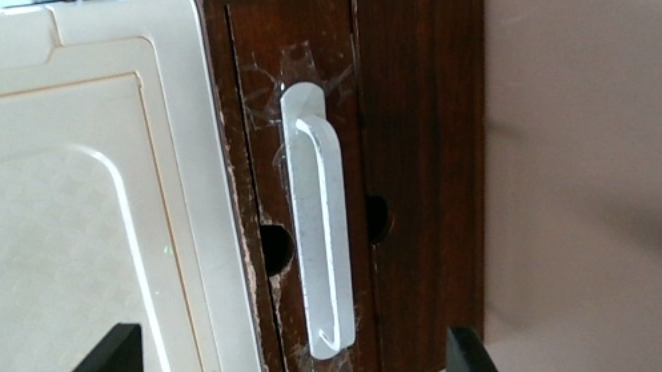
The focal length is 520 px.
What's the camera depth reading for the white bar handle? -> 34.7 centimetres.
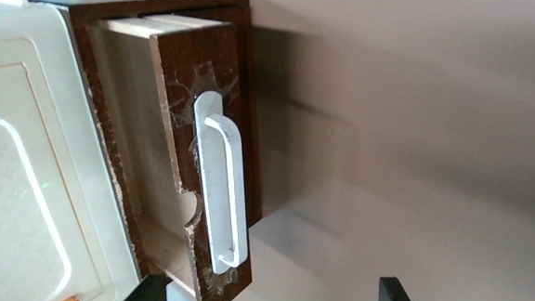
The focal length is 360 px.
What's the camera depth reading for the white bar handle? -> 35.6 centimetres.
